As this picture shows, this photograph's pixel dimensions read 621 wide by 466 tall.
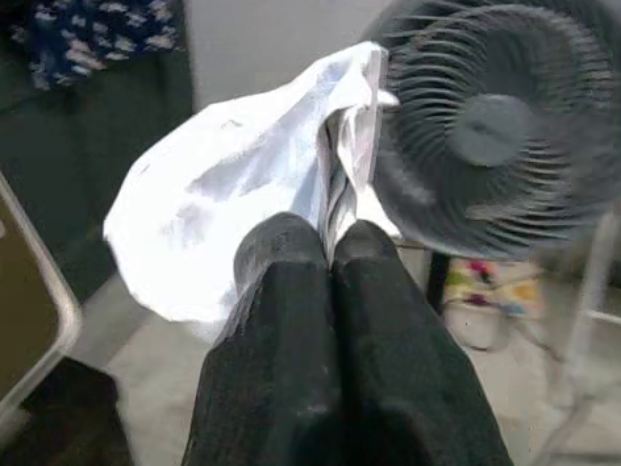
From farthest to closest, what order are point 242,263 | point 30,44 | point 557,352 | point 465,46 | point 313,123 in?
point 557,352, point 30,44, point 465,46, point 313,123, point 242,263

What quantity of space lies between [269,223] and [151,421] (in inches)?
37.52

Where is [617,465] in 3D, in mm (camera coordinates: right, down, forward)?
(495, 375, 905)

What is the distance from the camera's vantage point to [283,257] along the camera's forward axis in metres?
0.077

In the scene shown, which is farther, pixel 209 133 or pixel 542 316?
pixel 542 316

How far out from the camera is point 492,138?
1.491 ft

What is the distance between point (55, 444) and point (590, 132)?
20.95 inches

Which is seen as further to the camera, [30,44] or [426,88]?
[30,44]

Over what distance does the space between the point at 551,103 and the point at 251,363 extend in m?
0.450

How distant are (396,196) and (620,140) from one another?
18.4cm

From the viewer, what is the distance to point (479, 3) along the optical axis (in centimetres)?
42.8

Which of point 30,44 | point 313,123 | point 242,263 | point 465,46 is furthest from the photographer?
point 30,44

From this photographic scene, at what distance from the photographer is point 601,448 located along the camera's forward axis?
92.7 centimetres

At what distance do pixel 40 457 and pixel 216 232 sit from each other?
1.472 ft

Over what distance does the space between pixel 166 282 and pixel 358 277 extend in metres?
0.051

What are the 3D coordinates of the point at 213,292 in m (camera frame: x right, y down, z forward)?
(-0.021, 0.013, 0.113)

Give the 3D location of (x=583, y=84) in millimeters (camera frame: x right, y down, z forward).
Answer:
(218, -119, 436)

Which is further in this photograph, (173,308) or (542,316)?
(542,316)

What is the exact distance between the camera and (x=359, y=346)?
66 millimetres

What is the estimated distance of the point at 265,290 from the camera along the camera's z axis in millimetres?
70

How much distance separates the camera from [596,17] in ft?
1.366

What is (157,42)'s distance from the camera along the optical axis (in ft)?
3.588

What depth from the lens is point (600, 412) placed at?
38.55 inches
